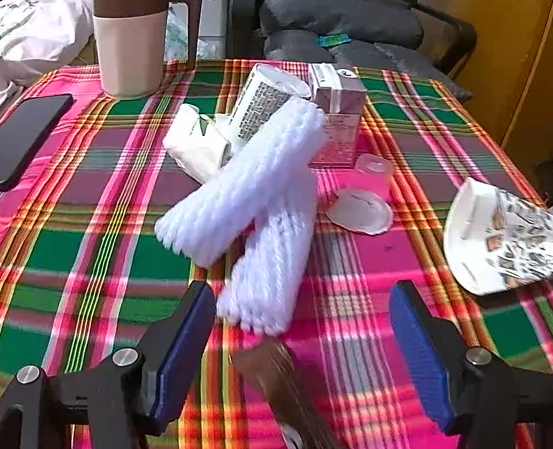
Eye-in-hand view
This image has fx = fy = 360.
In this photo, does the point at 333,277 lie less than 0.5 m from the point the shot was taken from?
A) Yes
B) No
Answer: A)
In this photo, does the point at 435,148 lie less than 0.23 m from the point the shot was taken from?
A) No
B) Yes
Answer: A)
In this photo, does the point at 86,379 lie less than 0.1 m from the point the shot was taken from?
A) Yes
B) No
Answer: A)
